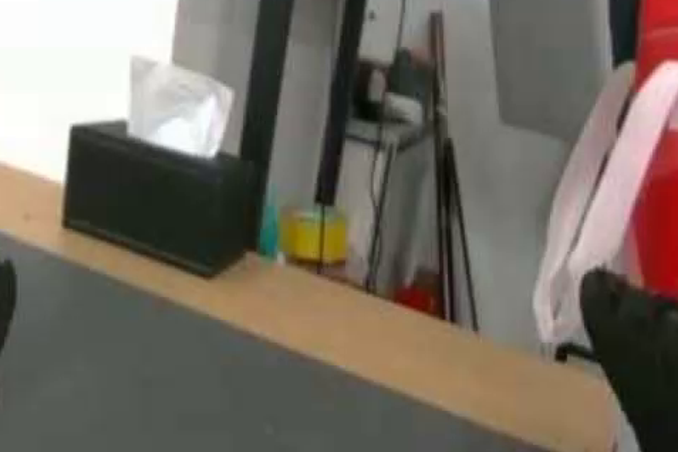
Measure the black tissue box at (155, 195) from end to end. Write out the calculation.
Physical size ≈ 23.3 cm
Edge pixels: (67, 168), (252, 226)
Apparent size = sqrt((252 - 67)^2 + (226 - 168)^2) = 194 px
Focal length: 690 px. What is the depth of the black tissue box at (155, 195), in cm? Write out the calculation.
Distance = focal length * physical size / apparent size = 690 * 23.3 / 194 = 82.9 cm
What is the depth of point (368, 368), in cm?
66.5
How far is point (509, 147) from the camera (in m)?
2.95
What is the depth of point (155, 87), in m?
0.83
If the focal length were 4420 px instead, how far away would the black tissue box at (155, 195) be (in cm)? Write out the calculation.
Distance = focal length * physical size / apparent size = 4420 * 23.3 / 194 = 530.9 cm
